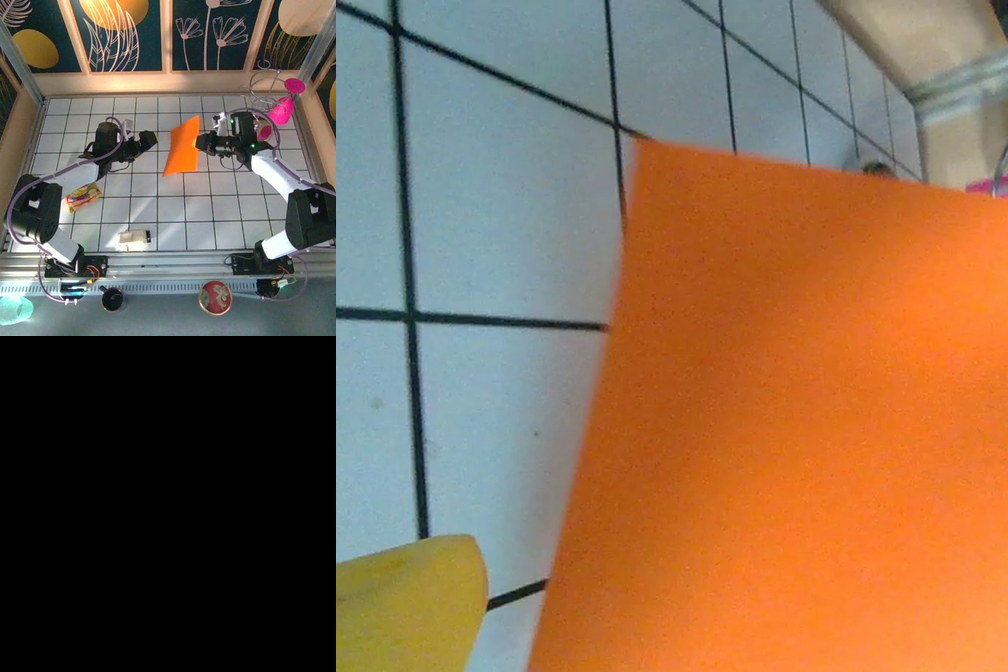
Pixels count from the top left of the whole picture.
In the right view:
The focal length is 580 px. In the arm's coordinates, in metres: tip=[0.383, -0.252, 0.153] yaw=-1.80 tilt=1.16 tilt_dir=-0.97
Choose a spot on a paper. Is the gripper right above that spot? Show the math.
Paper: at (878, 439)
Going straight down, the gripper lands at: (360, 542)
Error right in the picture ≈ 0.103 m
Error up in the picture ≈ 0.033 m
Picture right, in the arm's axes = (cos(yaw), sin(yaw)) = (cos(-1.80), sin(-1.80)) = (-0.227, -0.974)
Picture up, in the arm's axes = (-sin(yaw), cos(yaw)) = (0.974, -0.227)
Move = error right · picture right + error up · picture up = 0.103 · (-0.227, -0.974) + 0.033 · (0.974, -0.227) = (0.009, -0.108) m
New position = tip + move = (0.383, -0.252) + (0.009, -0.108) = (0.392, -0.360) m
Distance to move = √(0.009² + (-0.108)²) = 0.108 m
Lined up (within 0.02 m)? 0.108 ≥ 0.02, so no
